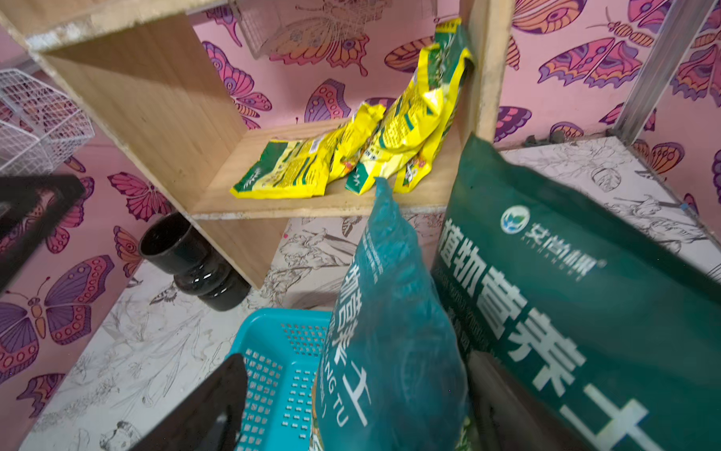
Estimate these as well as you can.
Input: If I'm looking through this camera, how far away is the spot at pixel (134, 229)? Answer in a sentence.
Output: Relative to the camera, the spot at pixel (134, 229) sits at a depth of 0.722m.
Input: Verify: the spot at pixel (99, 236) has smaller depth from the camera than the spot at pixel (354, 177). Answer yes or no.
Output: no
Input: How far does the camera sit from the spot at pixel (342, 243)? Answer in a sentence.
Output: By my estimate, the spot at pixel (342, 243) is 0.563m from the camera.
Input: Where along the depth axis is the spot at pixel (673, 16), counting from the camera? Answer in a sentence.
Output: Seen from the camera, the spot at pixel (673, 16) lies at a depth of 0.452m.
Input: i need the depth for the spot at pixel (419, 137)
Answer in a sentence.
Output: The estimated depth of the spot at pixel (419, 137) from the camera is 0.248m.
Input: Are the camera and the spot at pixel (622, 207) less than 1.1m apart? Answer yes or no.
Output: yes
